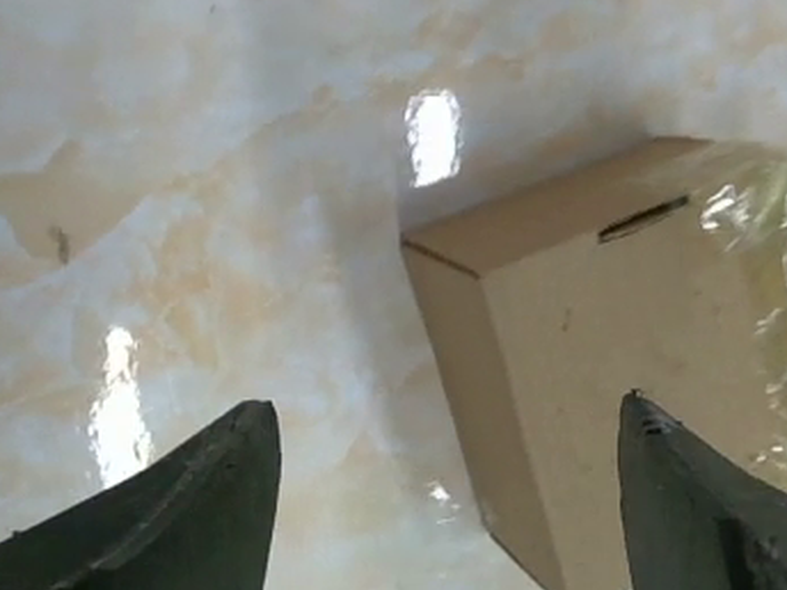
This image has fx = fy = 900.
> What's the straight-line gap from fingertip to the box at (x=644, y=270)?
11.3 centimeters.
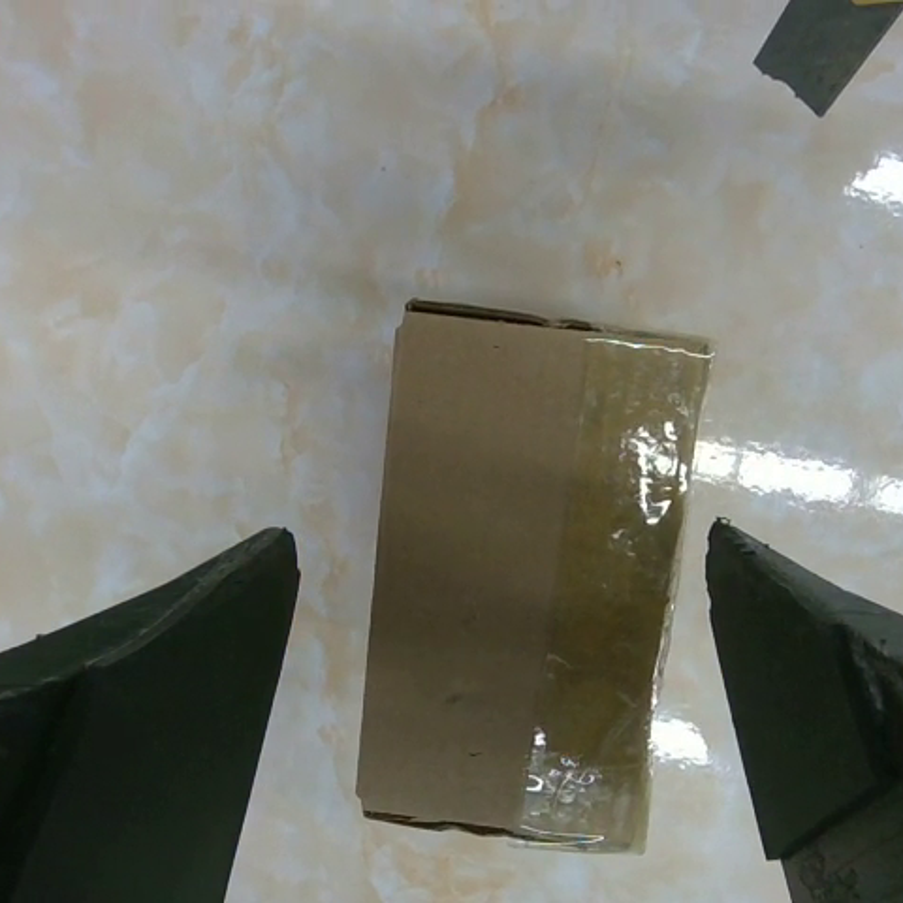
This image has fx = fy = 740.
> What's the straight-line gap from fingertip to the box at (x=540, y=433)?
2.5 centimeters.
